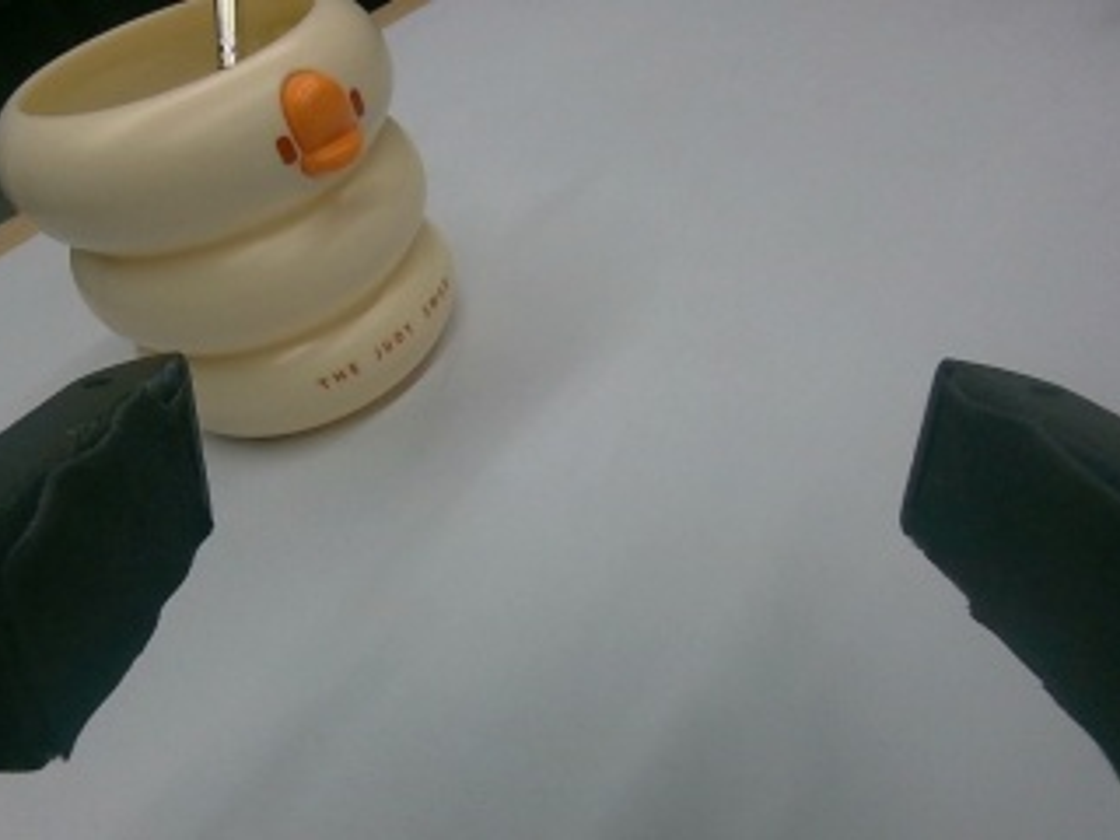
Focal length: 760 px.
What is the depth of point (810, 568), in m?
0.16
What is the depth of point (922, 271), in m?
0.22
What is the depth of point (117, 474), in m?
0.08
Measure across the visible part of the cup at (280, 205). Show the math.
Physical span ≈ 9.4 cm
Endpoints: (73, 274), (419, 159)
Apparent span = sqrt((419 - 73)^2 + (274 - 159)^2) = 365 px
